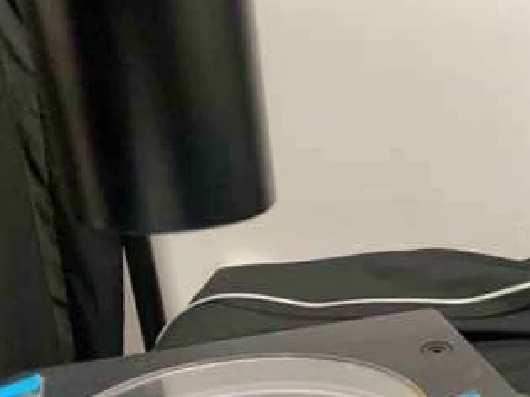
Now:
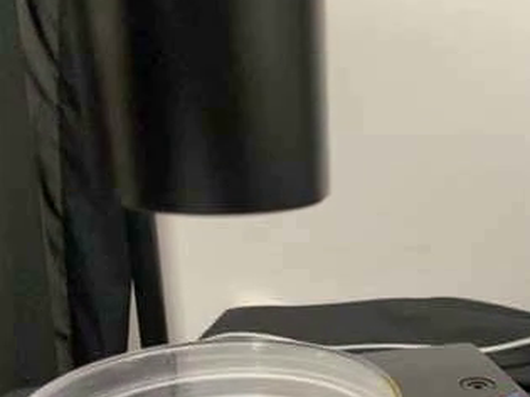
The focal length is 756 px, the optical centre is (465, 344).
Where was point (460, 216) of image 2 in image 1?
[440, 168]
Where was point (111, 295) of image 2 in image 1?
[104, 263]
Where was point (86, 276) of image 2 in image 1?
[77, 244]
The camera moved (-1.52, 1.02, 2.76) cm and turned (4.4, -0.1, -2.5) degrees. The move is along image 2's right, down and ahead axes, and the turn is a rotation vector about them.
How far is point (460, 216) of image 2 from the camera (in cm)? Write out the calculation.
Match in image 1: (440, 168)
Lens distortion: small
Corrected for the turn = (440, 168) rotated by (-4.4, 0.1, 2.5) degrees = (448, 227)
Disparity in x = 448 - 460 = -12 px
Pixels from centre = 448 - 465 = -17 px
Depth = (focal length * move right - pixels from centre * move ahead) / disparity = (756 * (-1.52) - (-17) * 2.76) / (-12) = (-1149.12 - (-46.92)) / (-12) = -1102.2 / (-12) = 91.9 cm
